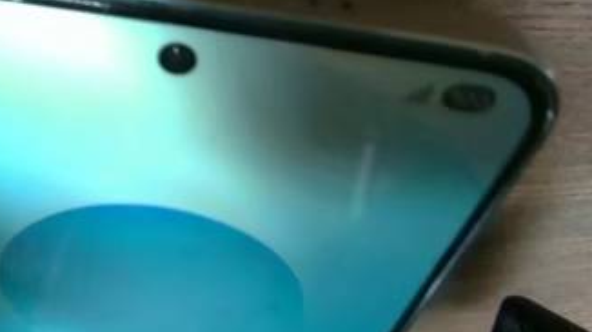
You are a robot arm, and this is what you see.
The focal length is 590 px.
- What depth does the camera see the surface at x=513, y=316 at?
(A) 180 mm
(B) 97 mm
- B
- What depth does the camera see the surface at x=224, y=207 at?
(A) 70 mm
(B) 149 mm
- A
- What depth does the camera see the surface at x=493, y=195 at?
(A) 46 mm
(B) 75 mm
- B
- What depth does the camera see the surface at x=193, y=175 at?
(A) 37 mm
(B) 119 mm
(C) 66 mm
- C
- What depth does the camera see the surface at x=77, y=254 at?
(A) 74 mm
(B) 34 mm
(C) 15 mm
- A
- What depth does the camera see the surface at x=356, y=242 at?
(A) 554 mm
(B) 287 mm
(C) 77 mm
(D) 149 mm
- C
